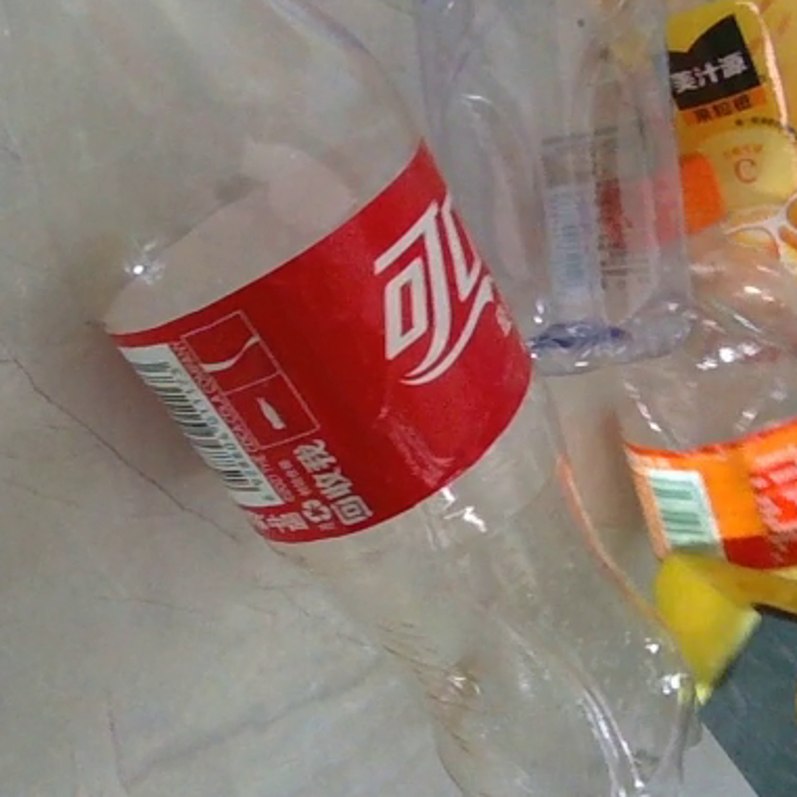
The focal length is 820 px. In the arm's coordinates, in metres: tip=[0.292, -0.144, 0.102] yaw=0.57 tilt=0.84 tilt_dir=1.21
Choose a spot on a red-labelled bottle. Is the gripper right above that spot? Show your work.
Red-labelled bottle: pixel (331, 383)
Spot straight below the gripper: (93, 555)
Error right in the picture ≈ 0.012 m
Error up in the picture ≈ 0.032 m
Picture right, in the arm's axes = (cos(yaw), sin(yaw)) = (cos(0.57), sin(0.57)) = (0.842, 0.540)
Picture up, in the arm's axes = (-sin(yaw), cos(yaw)) = (-0.540, 0.842)
Move = error right × picture right + error up × picture up = 0.012 × (0.842, 0.540) + 0.032 × (-0.540, 0.842) = (-0.007, 0.033) m
New position = tip + move = (0.292, -0.144) + (-0.007, 0.033) = (0.285, -0.111) m
Length of the move = √((-0.007)² + 0.033²) = 0.034 m
Lined up (within 0.02 m)? 0.034 ≥ 0.02, so no
